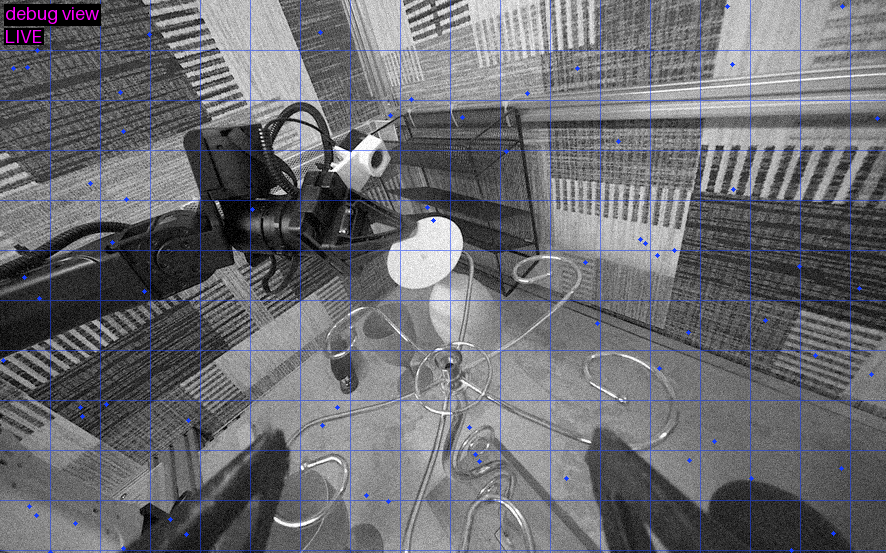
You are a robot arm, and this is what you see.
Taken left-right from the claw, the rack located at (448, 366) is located 0.6 centimeters right.
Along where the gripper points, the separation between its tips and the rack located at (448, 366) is 10.5 centimeters.
